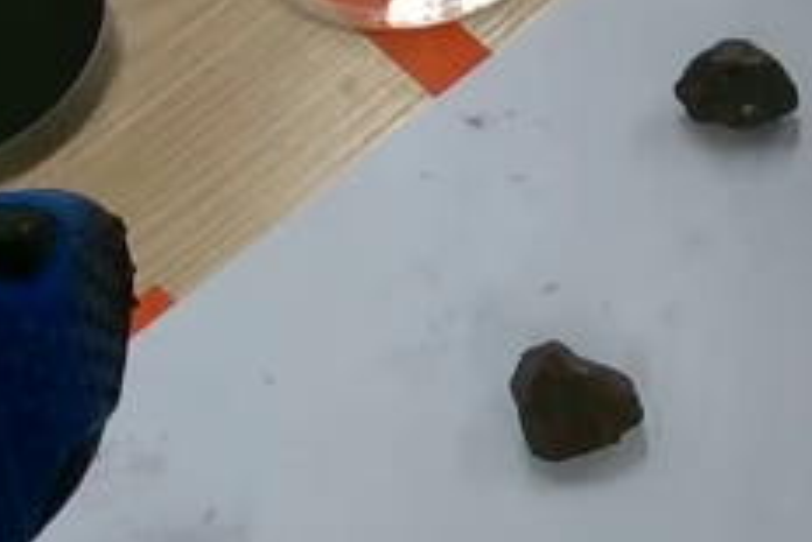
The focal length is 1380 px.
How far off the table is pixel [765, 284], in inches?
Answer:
Roughly 0.0 in
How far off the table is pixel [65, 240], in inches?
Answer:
Roughly 7.9 in
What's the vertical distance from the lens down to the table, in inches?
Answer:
Roughly 11.3 in
